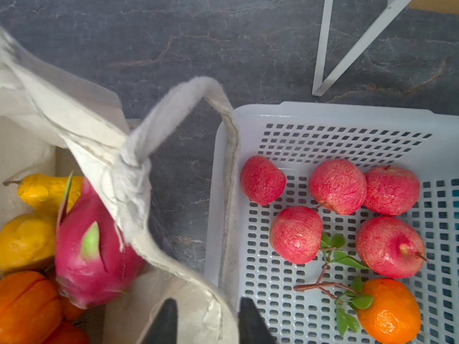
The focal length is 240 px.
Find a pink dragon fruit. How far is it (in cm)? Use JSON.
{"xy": [100, 264], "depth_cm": 21.7}
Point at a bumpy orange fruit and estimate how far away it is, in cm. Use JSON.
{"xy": [390, 320], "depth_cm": 24.3}
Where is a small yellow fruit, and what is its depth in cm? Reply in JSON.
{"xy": [21, 249], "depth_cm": 23.4}
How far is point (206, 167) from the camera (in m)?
0.340
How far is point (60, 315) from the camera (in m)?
0.247
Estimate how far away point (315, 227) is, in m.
0.257
